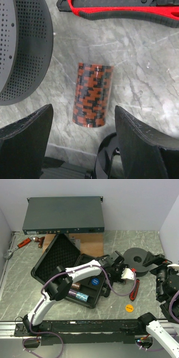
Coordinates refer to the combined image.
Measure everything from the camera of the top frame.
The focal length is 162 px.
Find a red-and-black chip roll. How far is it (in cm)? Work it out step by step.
Position in the image: (93, 95)
Edge pixels: (88, 127), (96, 64)
Span in the image = sqrt((96 - 88)**2 + (127 - 64)**2) = 64 px
Actual span ~ 6.6 cm
Depth = focal length * actual span / span in the image = 162 * 6.6 / 64 = 16.7 cm
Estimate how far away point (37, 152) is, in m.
0.109
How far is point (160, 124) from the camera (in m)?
0.184
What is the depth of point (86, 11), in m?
0.176
